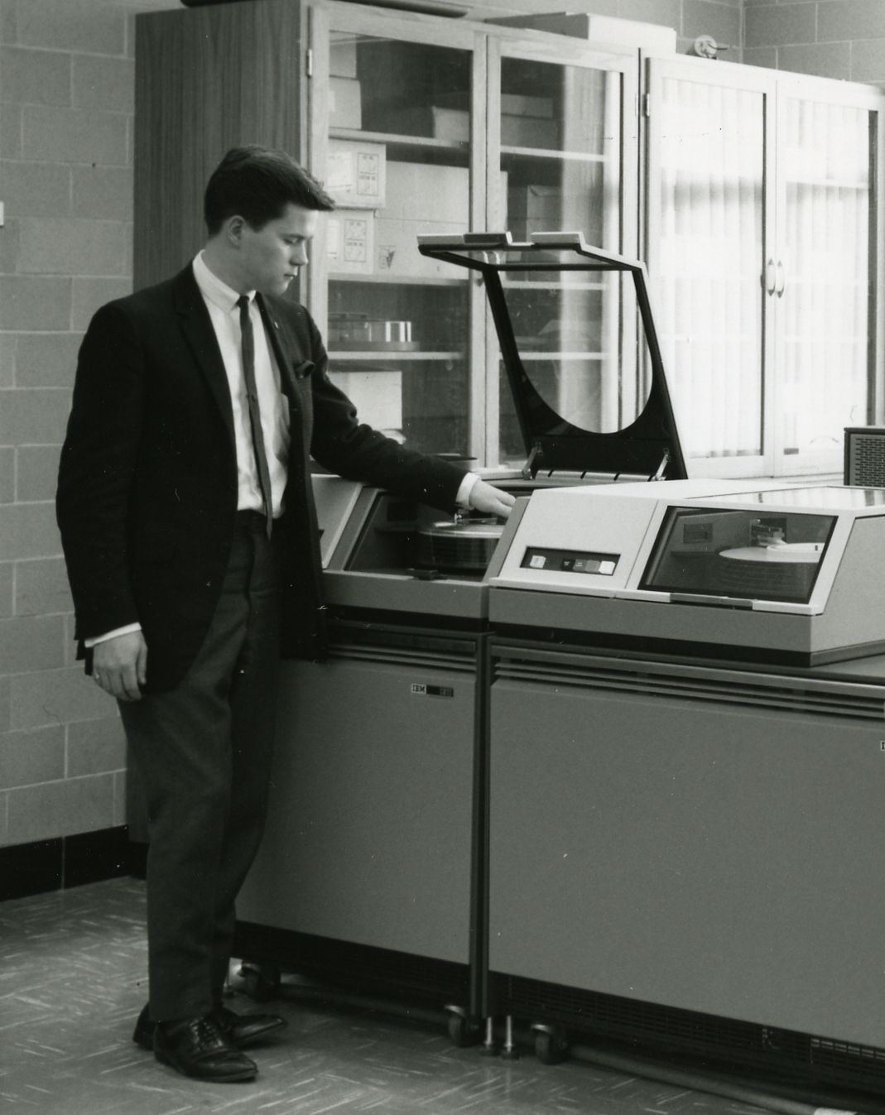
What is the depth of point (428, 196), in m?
7.646
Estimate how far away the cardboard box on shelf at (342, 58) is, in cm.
706.7
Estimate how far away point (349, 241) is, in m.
7.288
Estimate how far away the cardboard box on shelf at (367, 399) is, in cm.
754.9
